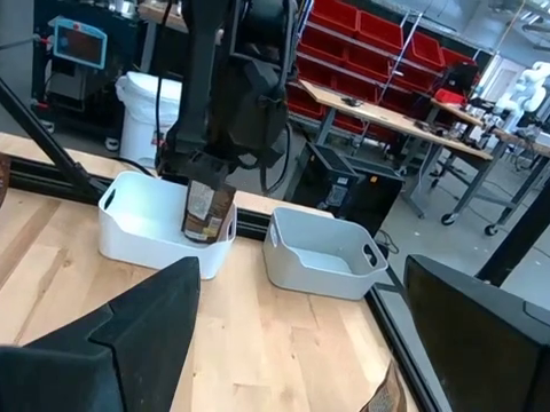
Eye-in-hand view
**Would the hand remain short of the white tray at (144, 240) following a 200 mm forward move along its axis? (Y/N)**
Y

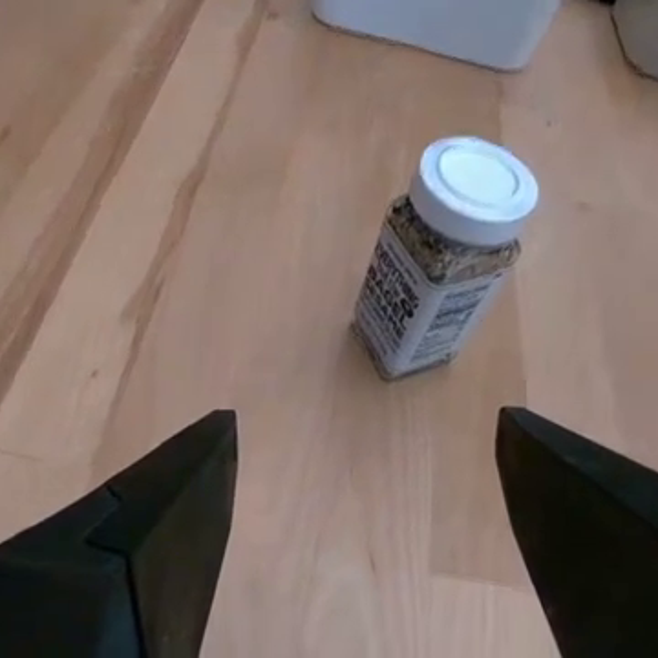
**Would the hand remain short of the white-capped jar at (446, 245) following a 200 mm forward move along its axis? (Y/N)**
N

